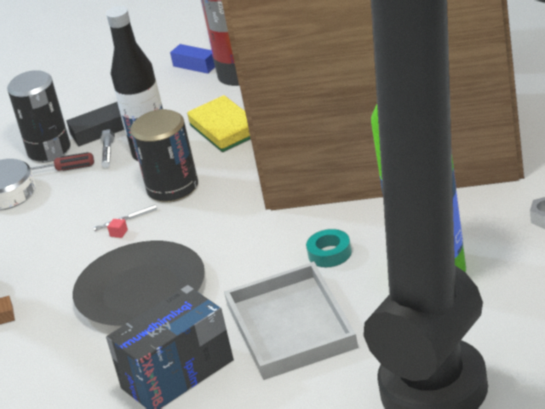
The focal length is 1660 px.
### Is the screwdriver at (71, 162) less than 1 m away from where the picture was taken?
No

### Less than 0.9 m from the camera: is that where the spot at (11, 282) is?
No

### From the viewpoint of this shot, is the spot at (517, 135) under 4 m away?
Yes

